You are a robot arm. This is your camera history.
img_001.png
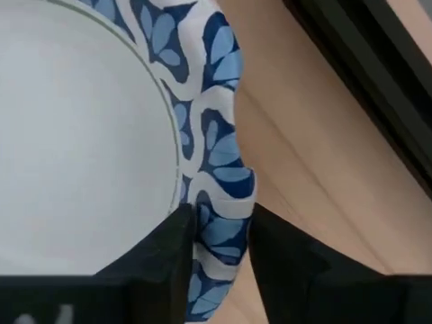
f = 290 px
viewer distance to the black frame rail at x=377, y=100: 0.126 m
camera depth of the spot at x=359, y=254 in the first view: 0.147 m
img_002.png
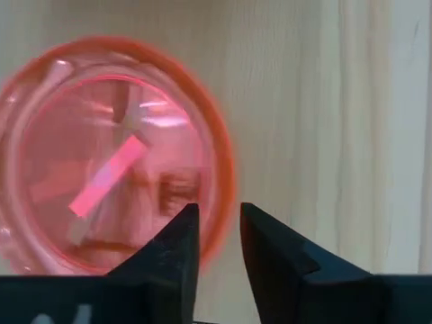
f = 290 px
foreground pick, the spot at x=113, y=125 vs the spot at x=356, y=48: the spot at x=113, y=125
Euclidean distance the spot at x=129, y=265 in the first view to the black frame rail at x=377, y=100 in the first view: 0.117 m
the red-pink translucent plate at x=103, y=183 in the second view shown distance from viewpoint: 0.171 m
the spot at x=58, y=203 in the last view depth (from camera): 0.171 m
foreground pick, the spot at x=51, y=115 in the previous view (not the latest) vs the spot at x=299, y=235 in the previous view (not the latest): the spot at x=299, y=235 in the previous view (not the latest)
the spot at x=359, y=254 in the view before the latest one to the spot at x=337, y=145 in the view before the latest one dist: 0.055 m
